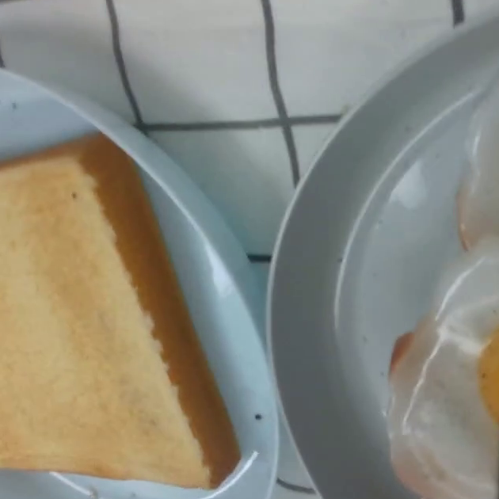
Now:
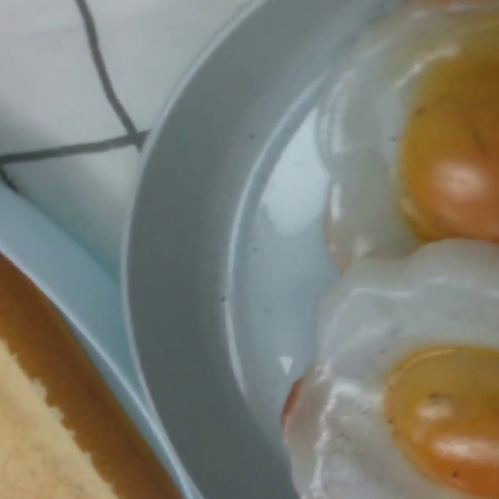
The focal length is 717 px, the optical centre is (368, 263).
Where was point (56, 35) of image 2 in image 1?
[232, 30]
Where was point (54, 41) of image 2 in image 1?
[228, 35]
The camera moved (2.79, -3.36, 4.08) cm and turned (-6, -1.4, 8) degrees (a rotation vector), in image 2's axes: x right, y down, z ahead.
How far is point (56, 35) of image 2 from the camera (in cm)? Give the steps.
Match in image 1: (232, 30)
Lens distortion: small
Without the rotation = (232, 30) rotated by (6, 1.4, -8) degrees = (208, -33)
Parallax in x = 208 - 56 = 152 px
Pixels from centre = 208 - 368 = -160 px
Depth = (focal length · move right - pixels from centre · move ahead) / parallax = (717 · 2.79 - (-160) · 4.08) / 152 = (2000.43 - (-652.8)) / 152 = 2653.23 / 152 = 17.5 cm
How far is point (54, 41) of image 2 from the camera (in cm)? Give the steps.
Match in image 1: (228, 35)
Lens distortion: small
Without the rotation = (228, 35) rotated by (6, 1.4, -8) degrees = (204, -28)
Parallax in x = 204 - 54 = 150 px
Pixels from centre = 204 - 368 = -164 px
Depth = (focal length · move right - pixels from centre · move ahead) / parallax = (717 · 2.79 - (-164) · 4.08) / 150 = (2000.43 - (-669.12)) / 150 = 2669.55 / 150 = 17.8 cm
